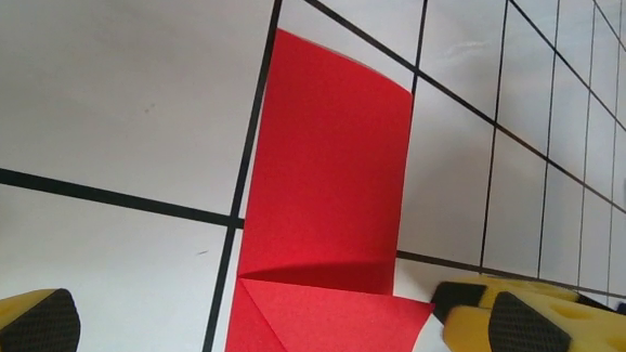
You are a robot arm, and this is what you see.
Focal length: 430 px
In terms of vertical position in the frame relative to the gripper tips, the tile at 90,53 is further up.
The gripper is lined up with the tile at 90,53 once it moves 2 in left and 2 in up.
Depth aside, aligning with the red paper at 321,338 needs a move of 1 in right and 3 in down.
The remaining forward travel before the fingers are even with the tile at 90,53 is 2 in.
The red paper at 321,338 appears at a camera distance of 7 in.
